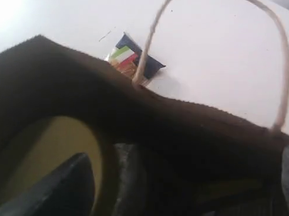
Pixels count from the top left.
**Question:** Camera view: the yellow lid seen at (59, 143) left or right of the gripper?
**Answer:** That's left.

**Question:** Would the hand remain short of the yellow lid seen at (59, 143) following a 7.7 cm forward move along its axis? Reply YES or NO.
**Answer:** NO

